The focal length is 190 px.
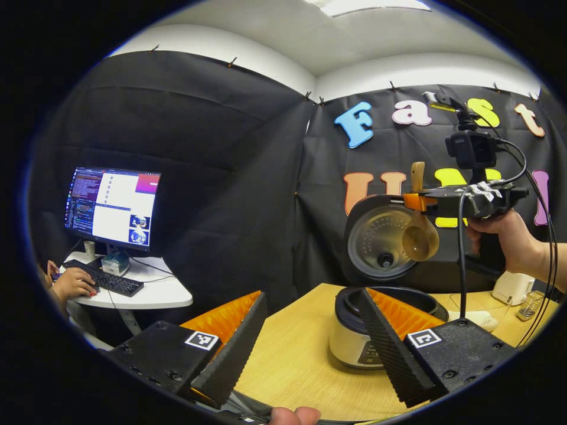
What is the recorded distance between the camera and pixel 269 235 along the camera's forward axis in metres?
0.979

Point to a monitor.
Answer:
(111, 206)

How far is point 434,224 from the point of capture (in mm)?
579

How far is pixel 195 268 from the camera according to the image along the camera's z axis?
2.552 feet

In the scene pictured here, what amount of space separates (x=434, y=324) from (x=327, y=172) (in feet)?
3.327

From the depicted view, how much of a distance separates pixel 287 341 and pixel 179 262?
2.103 ft

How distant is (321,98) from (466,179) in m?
1.181

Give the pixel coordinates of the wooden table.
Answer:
(293, 360)

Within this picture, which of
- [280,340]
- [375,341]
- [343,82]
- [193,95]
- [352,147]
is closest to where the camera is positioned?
[375,341]

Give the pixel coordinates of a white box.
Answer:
(512,287)

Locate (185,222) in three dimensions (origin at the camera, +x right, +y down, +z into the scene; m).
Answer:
(-0.445, 0.047, 0.763)

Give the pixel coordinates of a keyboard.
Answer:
(107,280)

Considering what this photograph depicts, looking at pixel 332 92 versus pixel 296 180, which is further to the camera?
pixel 332 92

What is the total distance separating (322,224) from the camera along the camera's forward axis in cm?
93.2

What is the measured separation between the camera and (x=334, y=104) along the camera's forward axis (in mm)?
1079

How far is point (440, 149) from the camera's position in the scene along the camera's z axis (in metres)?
0.575

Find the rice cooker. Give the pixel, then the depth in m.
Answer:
[352,339], 0.204 m

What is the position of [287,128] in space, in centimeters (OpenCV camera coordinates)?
(0.9, -58.2, 105.0)

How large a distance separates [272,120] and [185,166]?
0.577 m

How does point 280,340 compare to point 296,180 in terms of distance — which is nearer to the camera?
point 280,340

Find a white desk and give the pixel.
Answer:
[146, 295]

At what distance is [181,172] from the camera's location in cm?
71.5

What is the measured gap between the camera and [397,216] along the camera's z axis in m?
0.340
